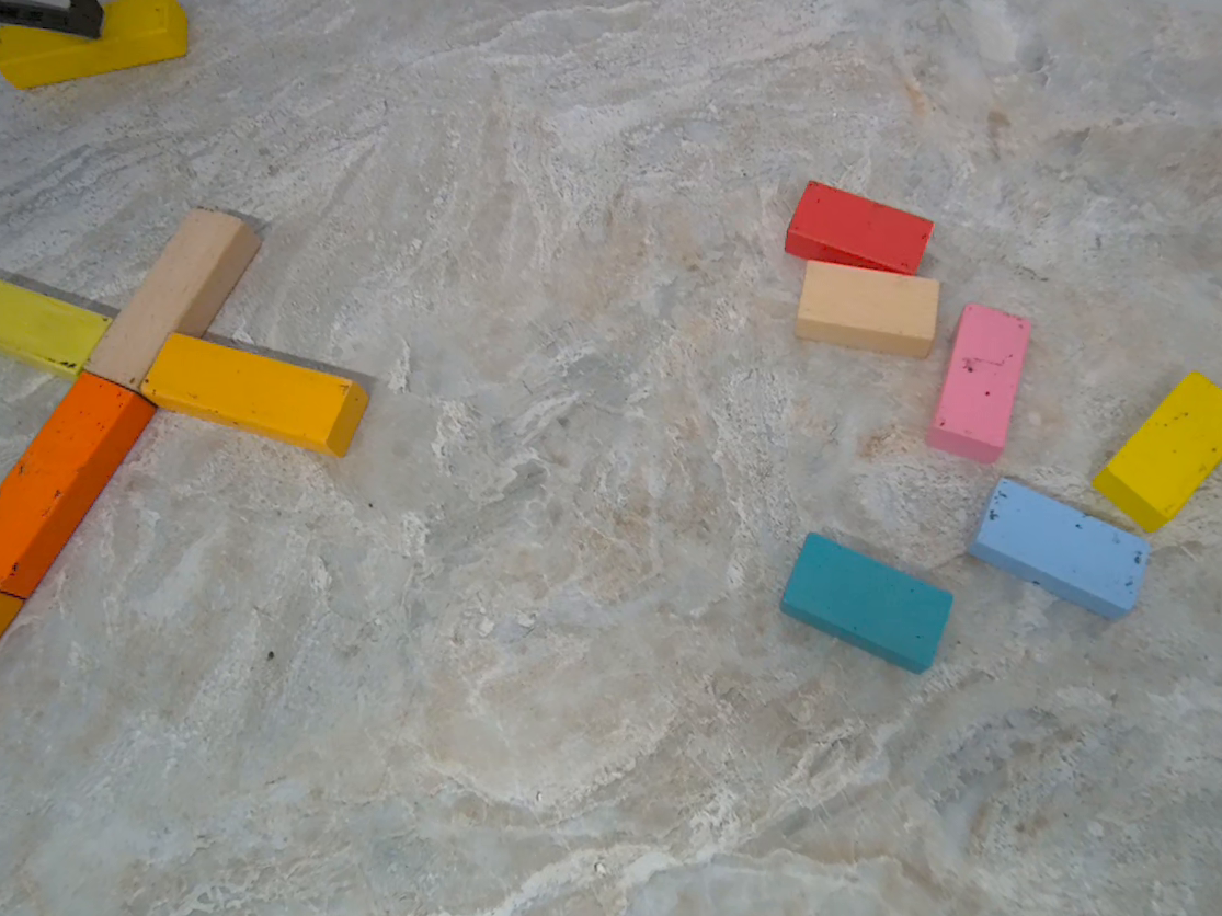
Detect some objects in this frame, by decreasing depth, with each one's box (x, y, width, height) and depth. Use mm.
- red wooden block: [785, 182, 149, 93], 341 mm
- beige wooden block: [84, 209, 176, 183], 336 mm
- beige wooden block: [796, 261, 143, 96], 325 mm
- yellow wooden block: [140, 335, 228, 122], 314 mm
- pink wooden block: [926, 305, 105, 158], 307 mm
- blue wooden block: [970, 479, 181, 139], 286 mm
- blue wooden block: [781, 534, 172, 139], 282 mm

